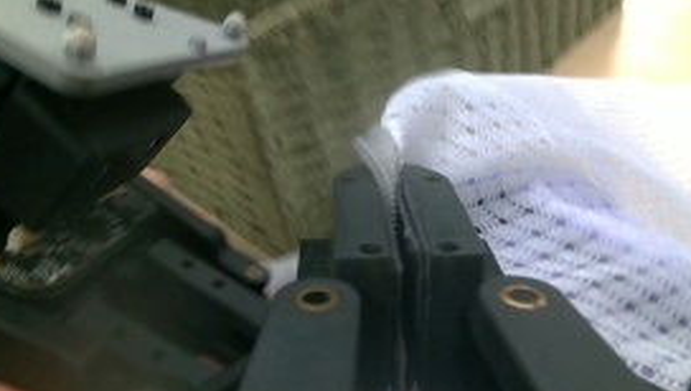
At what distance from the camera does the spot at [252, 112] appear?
21.2 cm, roughly.
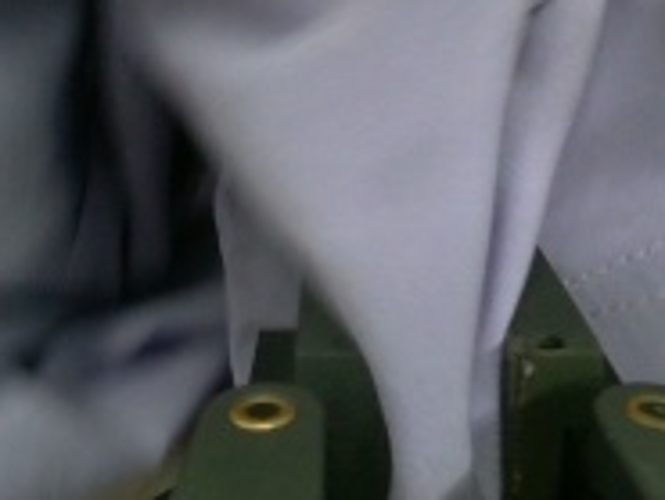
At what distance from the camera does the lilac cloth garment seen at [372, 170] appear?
8.7 cm, roughly.
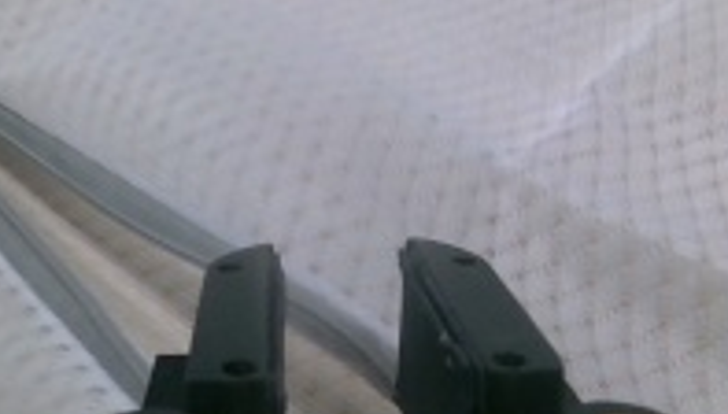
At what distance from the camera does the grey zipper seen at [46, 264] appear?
15.4 cm, roughly.
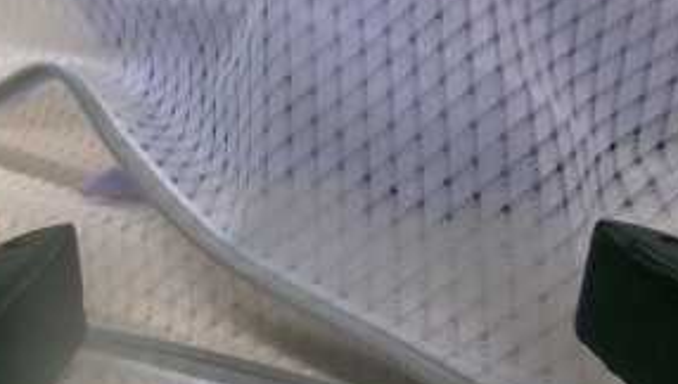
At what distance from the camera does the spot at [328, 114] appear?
13.3 cm, roughly.
